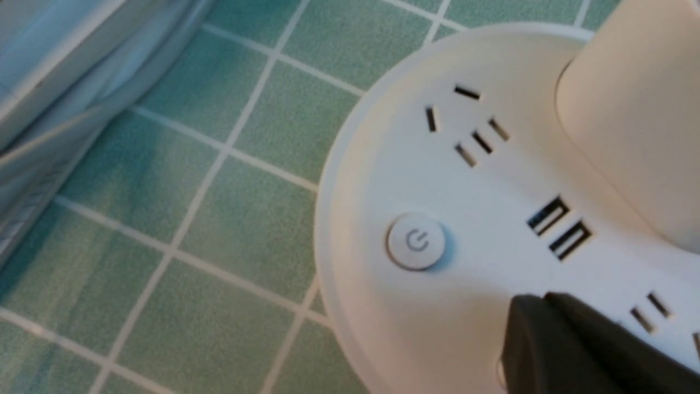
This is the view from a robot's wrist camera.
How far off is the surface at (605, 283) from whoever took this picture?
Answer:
The depth is 13.0 centimetres.
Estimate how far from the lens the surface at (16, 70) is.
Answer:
Roughly 14.1 centimetres.
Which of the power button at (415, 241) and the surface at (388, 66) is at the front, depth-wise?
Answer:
Pretty sure it's the power button at (415, 241).
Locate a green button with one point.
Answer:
This image doesn't seem to have a green button in it.
